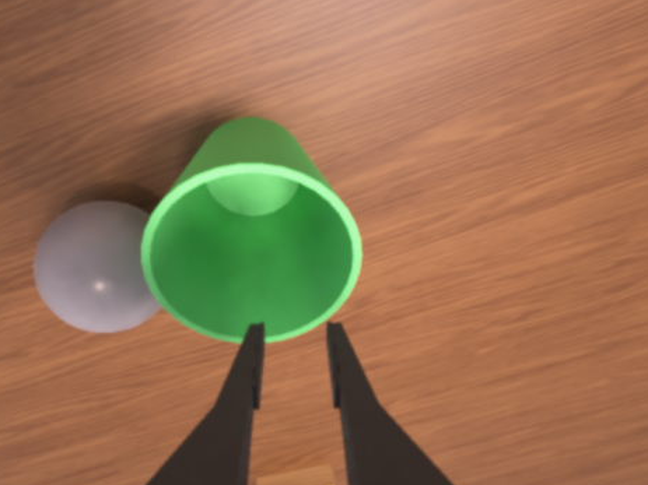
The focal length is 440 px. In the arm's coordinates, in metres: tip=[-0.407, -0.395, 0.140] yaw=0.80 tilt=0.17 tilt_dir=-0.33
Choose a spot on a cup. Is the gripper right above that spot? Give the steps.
Cup: pixel (251, 238)
Going straight down, the gripper lands at: (280, 202)
Offset right in the picture ≈ -0.016 m
Offset up in the picture ≈ -0.010 m
Picture right, in the arm's axes = (cos(yaw), sin(yaw)) = (cos(0.80), sin(0.80)) = (0.697, 0.717)
Picture up, in the arm's axes = (-sin(yaw), cos(yaw)) = (-0.717, 0.697)
Move = offset right × picture right + offset up × picture up = -0.016 × (0.697, 0.717) + (-0.010) × (-0.717, 0.697) = (-0.004, -0.018) m
Target = tip + move = (-0.407, -0.395) + (-0.004, -0.018) = (-0.411, -0.413) m
Distance to move = √((-0.004)² + (-0.018)²) = 0.018 m
Lined up (within 0.02 m)? 0.018 < 0.02, so yes
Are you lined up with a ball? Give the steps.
Ball: pixel (95, 267)
Going straight down, the gripper lands at: (280, 202)
Offset right in the picture ≈ -0.084 m
Offset up in the picture ≈ 0.002 m
Picture right, in the arm's axes = (cos(yaw), sin(yaw)) = (cos(0.80), sin(0.80)) = (0.697, 0.717)
Picture up, in the arm's axes = (-sin(yaw), cos(yaw)) = (-0.717, 0.697)
Move = offset right × picture right + offset up × picture up = -0.084 × (0.697, 0.717) + 0.002 × (-0.717, 0.697) = (-0.060, -0.059) m
Target = tip + move = (-0.407, -0.395) + (-0.060, -0.059) = (-0.467, -0.454) m
Distance to move = √((-0.060)² + (-0.059)²) = 0.084 m
Lined up (within 0.02 m)? 0.084 ≥ 0.02, so no
